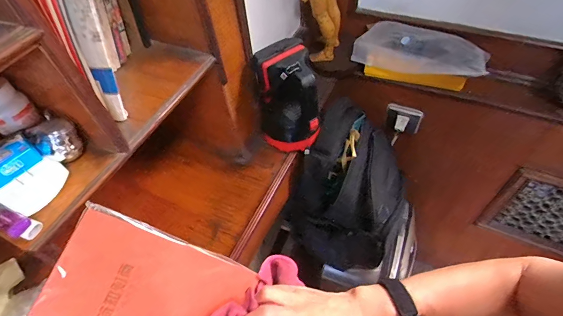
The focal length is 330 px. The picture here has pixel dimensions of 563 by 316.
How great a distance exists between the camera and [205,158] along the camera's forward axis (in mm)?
762

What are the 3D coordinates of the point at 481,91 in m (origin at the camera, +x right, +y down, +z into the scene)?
(0.479, -0.159, 0.804)

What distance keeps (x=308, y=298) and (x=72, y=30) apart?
414 mm

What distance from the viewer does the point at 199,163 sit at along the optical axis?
0.760 m

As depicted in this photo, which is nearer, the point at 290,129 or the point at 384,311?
the point at 384,311

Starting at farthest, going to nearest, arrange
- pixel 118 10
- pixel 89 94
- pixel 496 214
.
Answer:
pixel 496 214 → pixel 118 10 → pixel 89 94

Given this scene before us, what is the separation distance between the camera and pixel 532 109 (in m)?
0.764

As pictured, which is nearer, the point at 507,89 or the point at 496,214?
the point at 507,89

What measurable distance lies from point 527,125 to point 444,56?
25.8 centimetres

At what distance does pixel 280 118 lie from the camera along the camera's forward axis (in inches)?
27.89

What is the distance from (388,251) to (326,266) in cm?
19.3

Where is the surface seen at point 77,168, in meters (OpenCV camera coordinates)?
(-0.255, 0.014, 0.414)

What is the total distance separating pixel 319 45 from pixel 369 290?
66.8 centimetres

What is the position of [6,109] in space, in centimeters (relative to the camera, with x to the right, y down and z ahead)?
(-32.7, -5.7, 39.3)

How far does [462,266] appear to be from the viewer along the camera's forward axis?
0.426 m

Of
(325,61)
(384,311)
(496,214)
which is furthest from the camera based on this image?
(496,214)

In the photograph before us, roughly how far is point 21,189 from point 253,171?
1.437 feet

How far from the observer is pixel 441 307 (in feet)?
1.276

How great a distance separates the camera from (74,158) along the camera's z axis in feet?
1.363

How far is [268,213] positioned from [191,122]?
0.269 meters

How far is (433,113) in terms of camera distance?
2.997 ft

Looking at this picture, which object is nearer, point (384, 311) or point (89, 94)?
point (89, 94)

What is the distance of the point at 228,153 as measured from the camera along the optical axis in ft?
2.495
